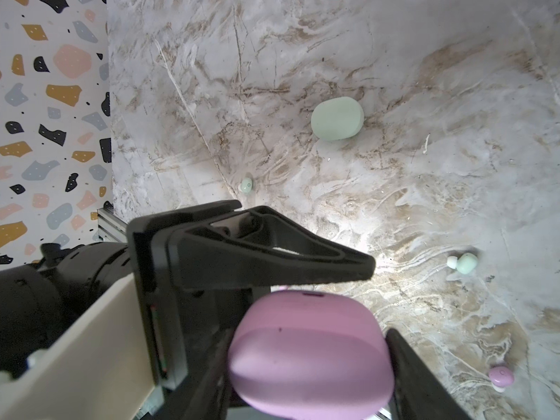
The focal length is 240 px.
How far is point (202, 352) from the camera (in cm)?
10.7
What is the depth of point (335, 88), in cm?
28.1
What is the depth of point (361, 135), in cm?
27.6
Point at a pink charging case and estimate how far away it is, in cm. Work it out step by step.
Pixel: (310, 349)
Opposite edges: (228, 355), (389, 355)
Span in pixels = 389 − 228 = 161 px
Real span ≈ 5.5 cm
Distance = focal length × real span ÷ span in pixels = 240 × 5.5 ÷ 161 = 8.2 cm
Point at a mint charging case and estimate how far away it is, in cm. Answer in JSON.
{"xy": [337, 118], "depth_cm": 26.0}
